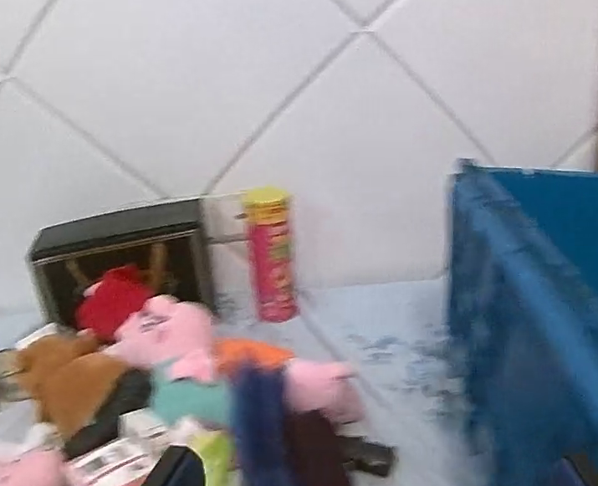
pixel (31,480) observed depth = 0.433 m
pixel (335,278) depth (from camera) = 0.926 m
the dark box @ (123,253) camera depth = 0.723 m
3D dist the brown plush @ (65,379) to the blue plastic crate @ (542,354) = 0.528 m
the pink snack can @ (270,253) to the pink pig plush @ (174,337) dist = 0.242 m
